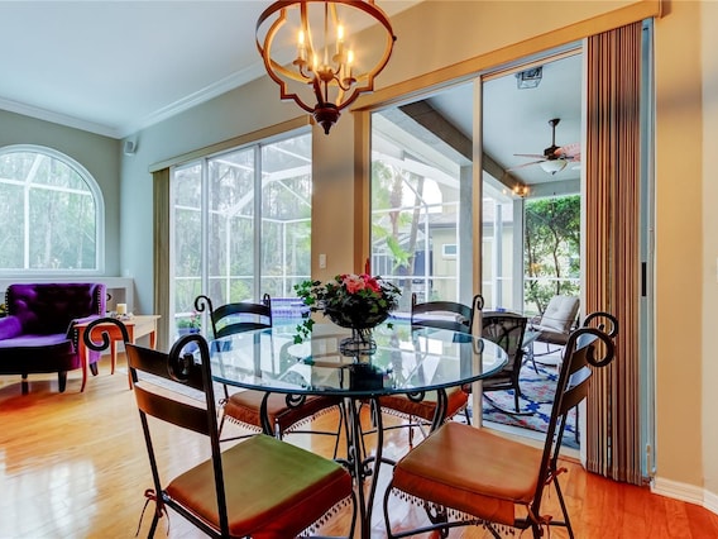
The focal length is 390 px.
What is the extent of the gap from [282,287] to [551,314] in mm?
2381

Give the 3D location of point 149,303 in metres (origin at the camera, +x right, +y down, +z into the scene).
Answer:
(-2.62, 0.42, 4.87)

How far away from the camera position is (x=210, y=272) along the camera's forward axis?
444cm

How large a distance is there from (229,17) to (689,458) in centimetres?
384

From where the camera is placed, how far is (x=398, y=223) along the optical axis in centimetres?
314

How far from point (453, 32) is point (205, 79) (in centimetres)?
248

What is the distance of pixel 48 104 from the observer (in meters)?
4.39

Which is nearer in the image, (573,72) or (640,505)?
(640,505)

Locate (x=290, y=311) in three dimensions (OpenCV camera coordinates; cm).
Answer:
(-69, 42, 392)

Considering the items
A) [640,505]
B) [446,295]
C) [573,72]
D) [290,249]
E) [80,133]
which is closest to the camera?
[640,505]

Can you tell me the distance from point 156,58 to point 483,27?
9.10 feet

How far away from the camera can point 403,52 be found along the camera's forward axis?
2.81 meters

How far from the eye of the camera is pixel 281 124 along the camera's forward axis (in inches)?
138

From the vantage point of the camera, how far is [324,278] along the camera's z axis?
3.27 m

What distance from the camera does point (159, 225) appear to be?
4729 mm

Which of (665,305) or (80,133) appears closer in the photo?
(665,305)

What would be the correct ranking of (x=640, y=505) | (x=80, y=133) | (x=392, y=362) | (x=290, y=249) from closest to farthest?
(x=392, y=362)
(x=640, y=505)
(x=290, y=249)
(x=80, y=133)

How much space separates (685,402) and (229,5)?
11.8 ft

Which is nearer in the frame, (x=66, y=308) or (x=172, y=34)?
(x=172, y=34)

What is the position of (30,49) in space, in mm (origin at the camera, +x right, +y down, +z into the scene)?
(-2807, -1875, 3313)

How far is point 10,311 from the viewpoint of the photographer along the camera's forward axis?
3810mm

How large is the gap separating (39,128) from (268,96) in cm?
308

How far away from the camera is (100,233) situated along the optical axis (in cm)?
515
